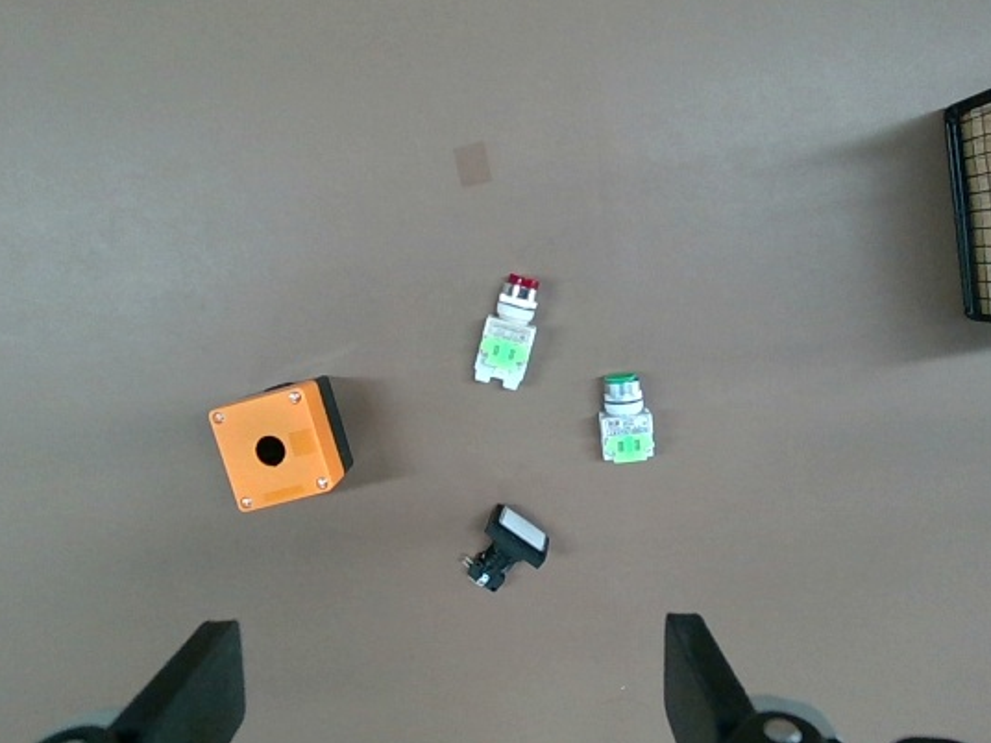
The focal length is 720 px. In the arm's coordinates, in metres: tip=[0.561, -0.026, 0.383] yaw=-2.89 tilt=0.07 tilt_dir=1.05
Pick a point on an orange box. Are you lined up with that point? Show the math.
Orange box: pixel (281, 438)
Where the gripper would land: (515, 377)
Offset right in the picture ≈ -0.163 m
Offset up in the picture ≈ -0.036 m
Picture right, in the arm's axes = (cos(yaw), sin(yaw)) = (cos(-2.89), sin(-2.89)) = (-0.969, -0.249)
Picture up, in the arm's axes = (-sin(yaw), cos(yaw)) = (0.249, -0.969)
Move = offset right × picture right + offset up × picture up = -0.163 × (-0.969, -0.249) + (-0.036) × (0.249, -0.969) = (0.149, 0.075) m
Goal = tip + move = (0.561, -0.026) + (0.149, 0.075) = (0.710, 0.049) m
Distance to move = √(0.149² + 0.075²) = 0.167 m
Lined up (within 0.02 m)? 0.167 ≥ 0.02, so no
